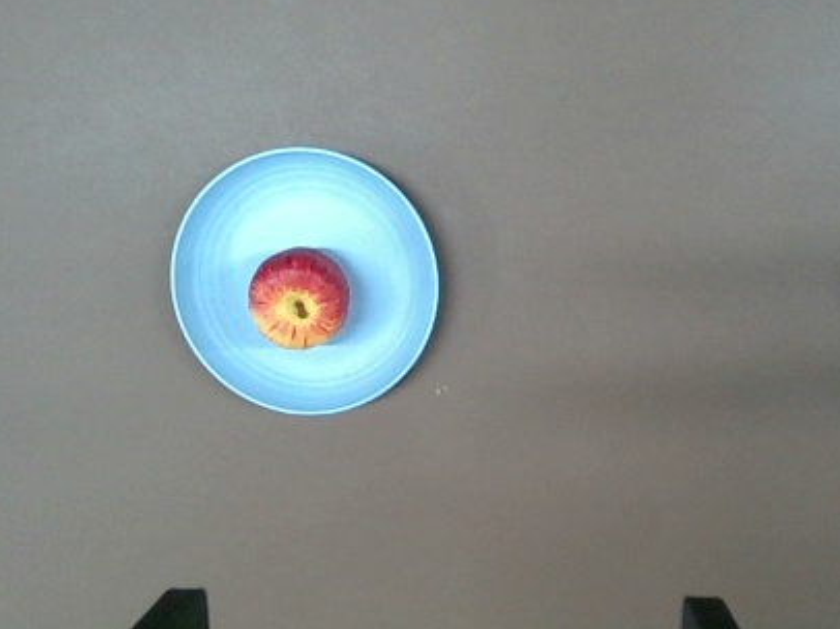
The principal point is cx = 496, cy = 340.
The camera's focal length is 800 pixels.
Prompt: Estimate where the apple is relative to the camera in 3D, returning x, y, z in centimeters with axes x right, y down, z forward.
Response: (-13.6, -3.1, 55.2)

